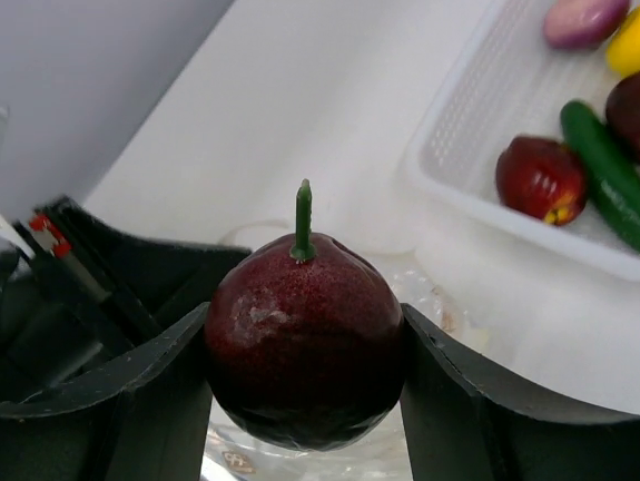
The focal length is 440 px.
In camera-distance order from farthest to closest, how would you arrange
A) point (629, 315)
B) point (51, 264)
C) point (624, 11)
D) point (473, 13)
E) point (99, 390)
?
point (473, 13)
point (624, 11)
point (629, 315)
point (51, 264)
point (99, 390)

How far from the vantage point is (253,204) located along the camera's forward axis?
0.55 meters

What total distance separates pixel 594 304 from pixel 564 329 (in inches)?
1.39

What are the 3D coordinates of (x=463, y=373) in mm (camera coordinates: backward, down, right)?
(-88, 27, 29)

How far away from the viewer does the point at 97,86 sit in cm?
66.7

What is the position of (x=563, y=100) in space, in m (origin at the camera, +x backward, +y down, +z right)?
(-0.470, -0.150, 0.262)

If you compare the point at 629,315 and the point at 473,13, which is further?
the point at 473,13

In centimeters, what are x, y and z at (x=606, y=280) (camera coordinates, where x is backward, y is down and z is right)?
(-39.8, 3.6, 26.4)

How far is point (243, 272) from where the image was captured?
0.12 meters

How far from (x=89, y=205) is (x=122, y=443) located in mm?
656

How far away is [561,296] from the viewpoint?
0.40 m

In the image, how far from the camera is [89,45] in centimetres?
63.4

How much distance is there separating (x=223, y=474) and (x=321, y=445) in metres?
0.39

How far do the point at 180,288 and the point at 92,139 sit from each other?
0.56 metres

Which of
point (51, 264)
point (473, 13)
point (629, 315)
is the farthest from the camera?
point (473, 13)

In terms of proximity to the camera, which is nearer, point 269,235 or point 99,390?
point 99,390

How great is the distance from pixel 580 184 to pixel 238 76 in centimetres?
47.8

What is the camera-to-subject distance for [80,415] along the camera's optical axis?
59 millimetres

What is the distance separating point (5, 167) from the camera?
2.005 ft

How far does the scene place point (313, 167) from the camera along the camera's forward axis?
1.781 ft

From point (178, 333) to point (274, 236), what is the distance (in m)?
0.41

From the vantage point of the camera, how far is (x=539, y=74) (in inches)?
19.27

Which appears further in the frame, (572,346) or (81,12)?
(81,12)
